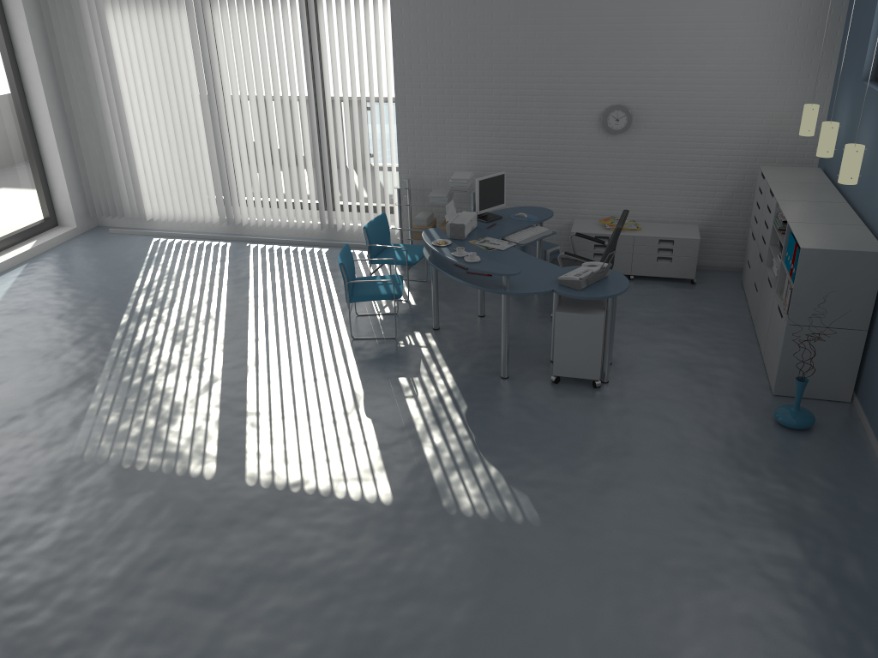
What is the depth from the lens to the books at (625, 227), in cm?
765.1
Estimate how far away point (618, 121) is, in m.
7.417
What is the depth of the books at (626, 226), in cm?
764.2
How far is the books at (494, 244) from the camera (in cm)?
647.4
